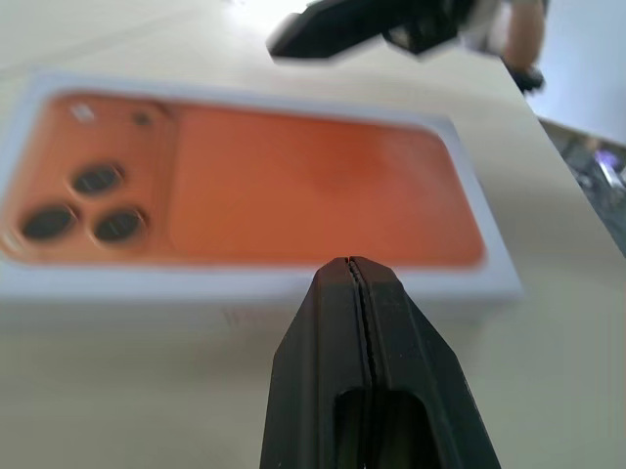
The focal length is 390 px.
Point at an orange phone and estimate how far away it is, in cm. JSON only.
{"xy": [127, 180], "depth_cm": 12.4}
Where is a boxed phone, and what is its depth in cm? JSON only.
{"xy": [174, 204], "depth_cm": 12.3}
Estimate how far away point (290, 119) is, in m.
0.151
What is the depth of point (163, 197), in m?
0.123
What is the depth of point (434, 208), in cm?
14.7
